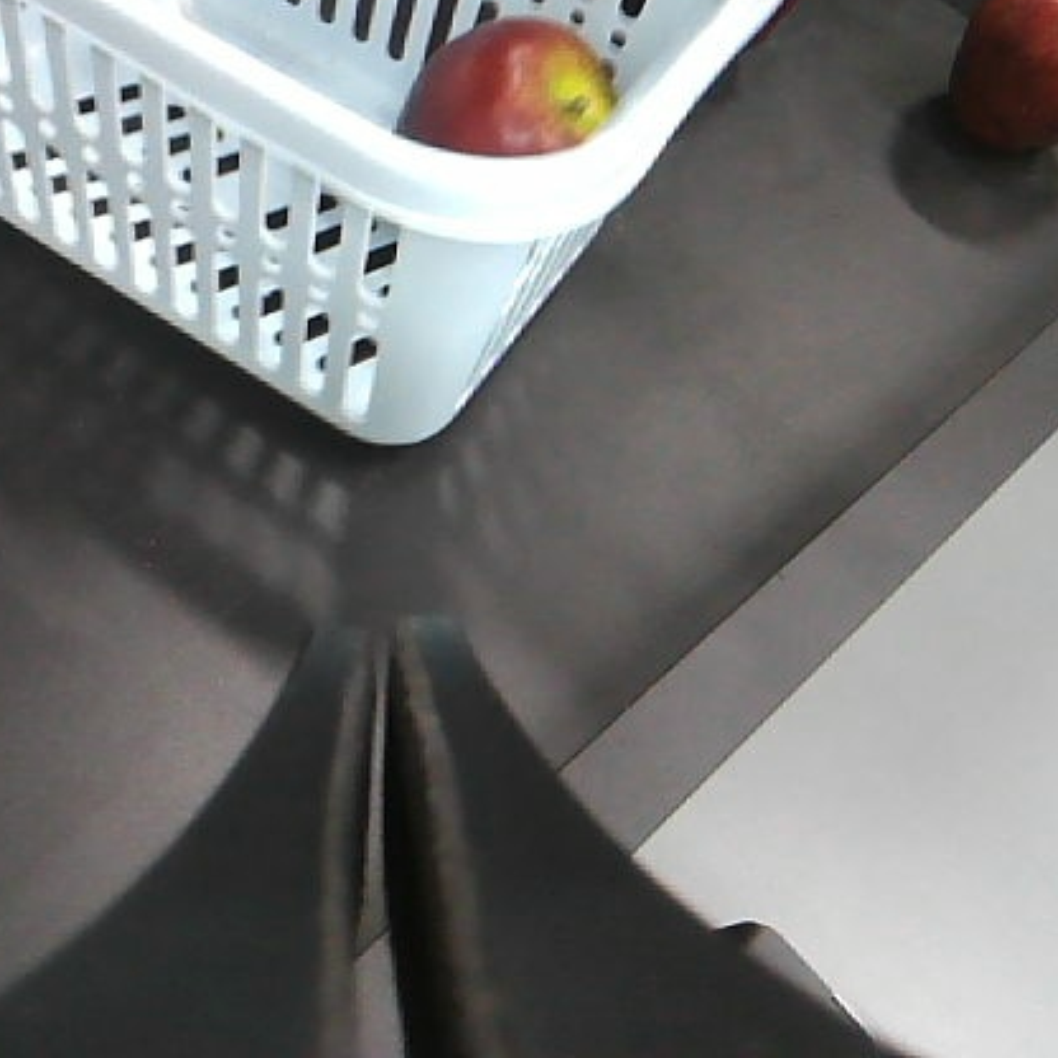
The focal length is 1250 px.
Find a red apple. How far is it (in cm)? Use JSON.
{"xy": [509, 90], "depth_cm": 41.5}
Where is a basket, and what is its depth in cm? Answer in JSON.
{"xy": [153, 47], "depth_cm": 29.3}
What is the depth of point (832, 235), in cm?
51.1
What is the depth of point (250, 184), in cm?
32.7
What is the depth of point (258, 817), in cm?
8.1
